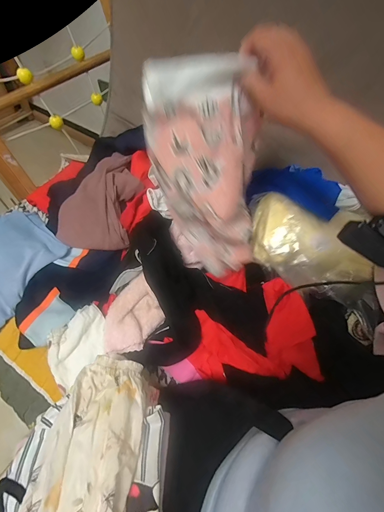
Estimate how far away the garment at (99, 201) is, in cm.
60.1
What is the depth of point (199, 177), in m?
0.381
